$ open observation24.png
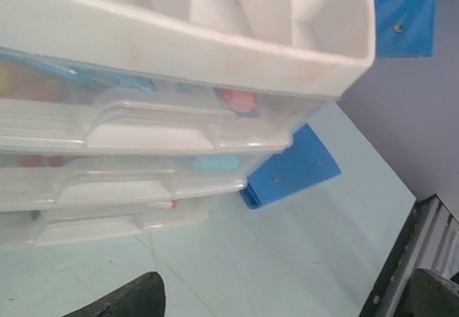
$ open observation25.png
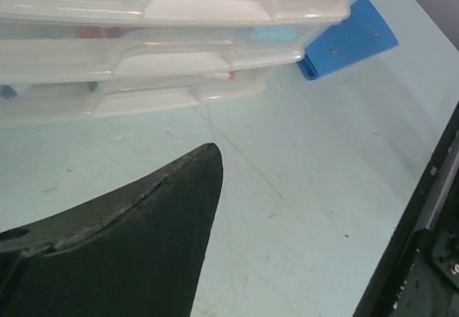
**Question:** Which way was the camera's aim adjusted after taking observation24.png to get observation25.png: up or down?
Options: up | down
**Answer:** down

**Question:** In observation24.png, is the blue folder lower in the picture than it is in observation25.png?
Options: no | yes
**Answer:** yes

